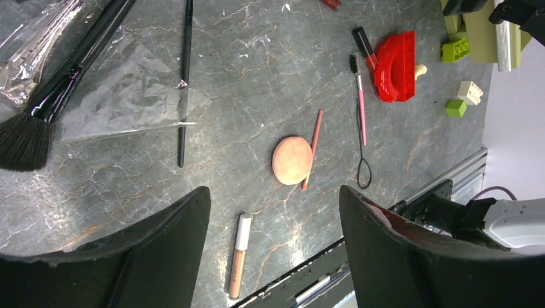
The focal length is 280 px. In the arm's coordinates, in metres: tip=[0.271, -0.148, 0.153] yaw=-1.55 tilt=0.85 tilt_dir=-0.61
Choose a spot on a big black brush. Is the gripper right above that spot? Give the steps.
Big black brush: pixel (27, 131)
Where the gripper would land: (189, 146)
Error right in the picture ≈ -0.112 m
Error up in the picture ≈ 0.027 m
Picture right, in the arm's axes = (cos(yaw), sin(yaw)) = (cos(-1.55), sin(-1.55)) = (0.021, -1.000)
Picture up, in the arm's axes = (-sin(yaw), cos(yaw)) = (1.000, 0.021)
Move = error right · picture right + error up · picture up = -0.112 · (0.021, -1.000) + 0.027 · (1.000, 0.021) = (0.025, 0.113) m
New position = tip + move = (0.271, -0.148) + (0.025, 0.113) = (0.296, -0.035) m
Distance to move = √(0.025² + 0.113²) = 0.116 m
Lined up (within 0.02 m)? 0.116 ≥ 0.02, so no
